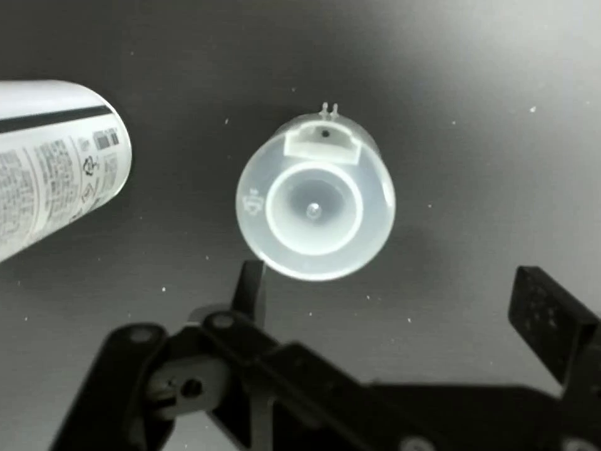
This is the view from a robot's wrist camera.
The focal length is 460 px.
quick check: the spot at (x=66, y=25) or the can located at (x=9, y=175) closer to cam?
the can located at (x=9, y=175)
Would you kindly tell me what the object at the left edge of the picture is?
It is a white cylindrical container, like a can, with printed text on its side.
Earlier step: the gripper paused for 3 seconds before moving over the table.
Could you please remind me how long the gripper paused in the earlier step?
3 seconds
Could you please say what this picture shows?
It shows a robot gripper's view of a translucent round plastic item and part of a white printed cylinder on a dark surface.
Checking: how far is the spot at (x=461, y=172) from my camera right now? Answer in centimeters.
21.3 cm.
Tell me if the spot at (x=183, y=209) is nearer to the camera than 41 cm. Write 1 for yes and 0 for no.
1
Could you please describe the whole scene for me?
A translucent, round plastic item with a pale ring on it sits on a dark grey surface scattered with small light specks. At the left edge, part of a white cylindrical container with printed text and a dark stripe is visible. Black gripper parts reach in along the bottom and right of the view.
